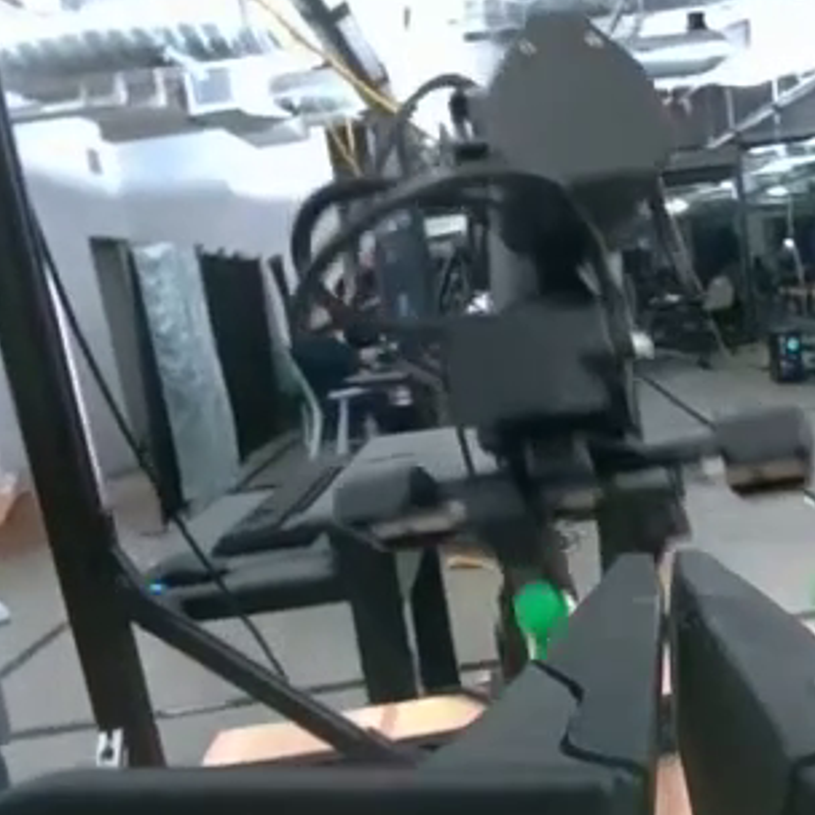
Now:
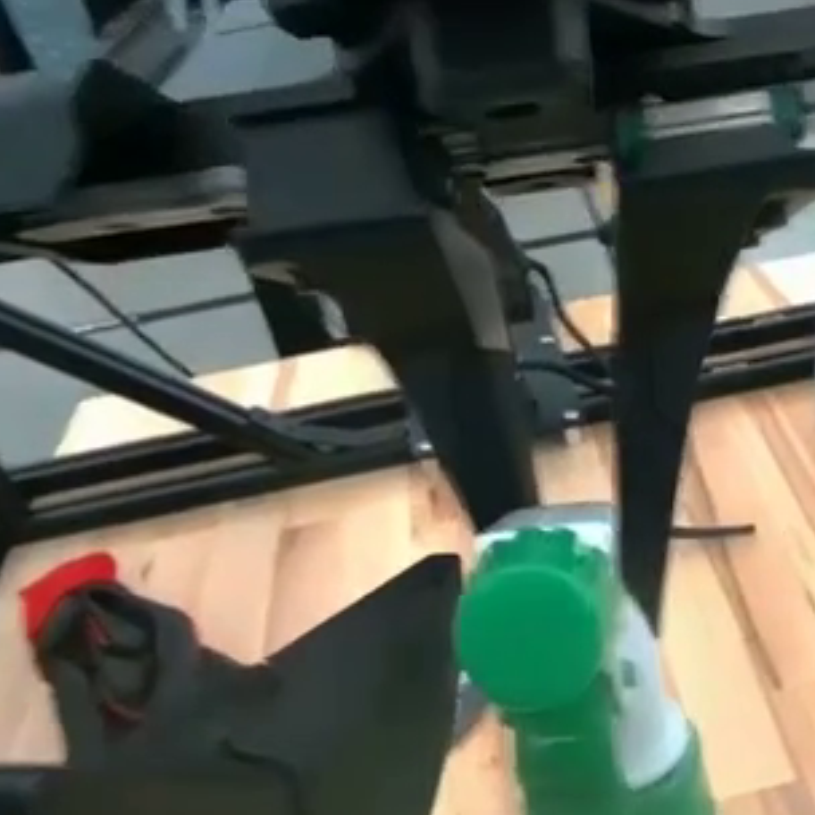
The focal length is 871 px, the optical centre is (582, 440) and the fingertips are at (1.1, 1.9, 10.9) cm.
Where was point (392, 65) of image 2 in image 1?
[519, 463]
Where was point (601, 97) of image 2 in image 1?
[597, 472]
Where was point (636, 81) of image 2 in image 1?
[610, 467]
